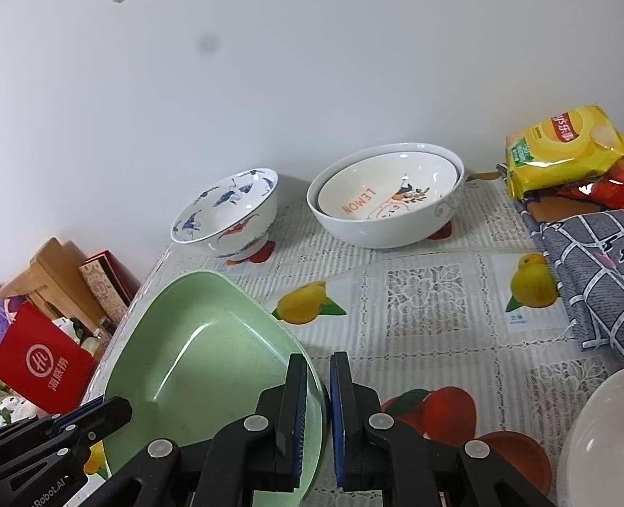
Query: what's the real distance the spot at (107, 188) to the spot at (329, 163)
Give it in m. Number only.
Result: 0.51
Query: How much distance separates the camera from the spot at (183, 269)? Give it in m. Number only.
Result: 0.50
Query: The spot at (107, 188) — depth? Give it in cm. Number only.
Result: 59
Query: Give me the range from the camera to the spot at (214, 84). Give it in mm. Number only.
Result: 423
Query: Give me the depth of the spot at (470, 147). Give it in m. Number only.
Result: 0.40
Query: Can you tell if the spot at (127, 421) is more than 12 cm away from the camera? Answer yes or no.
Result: Yes.
